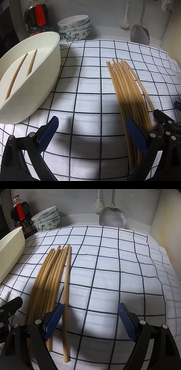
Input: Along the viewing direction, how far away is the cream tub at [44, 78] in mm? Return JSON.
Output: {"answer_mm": 116}
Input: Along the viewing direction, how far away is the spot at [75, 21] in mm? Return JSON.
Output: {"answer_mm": 194}
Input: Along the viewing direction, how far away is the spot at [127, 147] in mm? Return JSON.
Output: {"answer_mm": 106}
